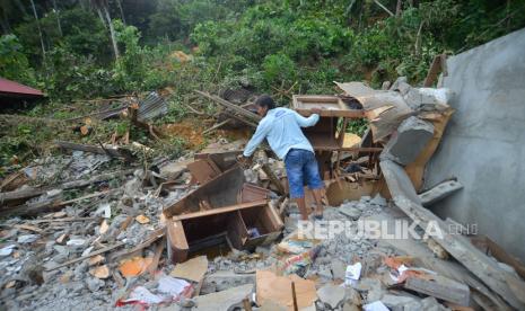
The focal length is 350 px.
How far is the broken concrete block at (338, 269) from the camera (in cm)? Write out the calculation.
Edge pixels: (337, 259), (337, 279)
Real size ≈ 19.5 cm
Size in pixels = 279 − 259 = 20 px
Distance = focal length × real size / size in pixels = 350 × 19.5 / 20 = 341.2 cm
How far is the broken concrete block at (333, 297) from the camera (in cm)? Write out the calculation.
Edge pixels: (316, 293), (345, 293)
Real size ≈ 25.3 cm
Size in pixels = 345 − 316 = 29 px
Distance = focal length × real size / size in pixels = 350 × 25.3 / 29 = 305.3 cm
